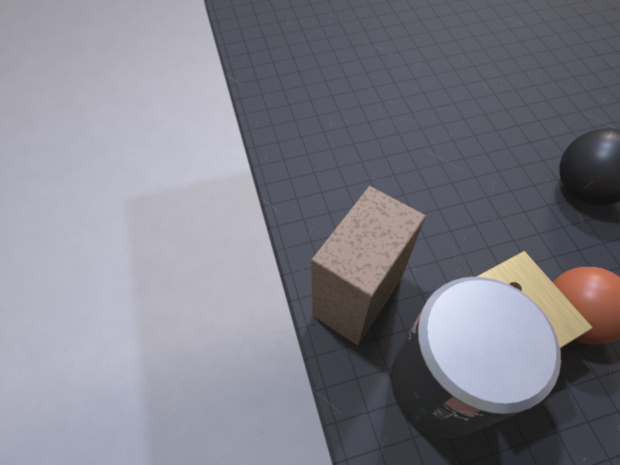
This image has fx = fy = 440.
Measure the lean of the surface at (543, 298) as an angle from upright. about 90°
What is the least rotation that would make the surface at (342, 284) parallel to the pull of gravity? about 1°
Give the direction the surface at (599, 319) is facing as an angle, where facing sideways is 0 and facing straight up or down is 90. about 42°
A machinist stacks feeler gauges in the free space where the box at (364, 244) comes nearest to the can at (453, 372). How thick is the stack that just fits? about 2.8 cm
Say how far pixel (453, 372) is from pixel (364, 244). about 9.1 cm
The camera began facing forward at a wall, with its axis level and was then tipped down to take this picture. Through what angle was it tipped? about 59°
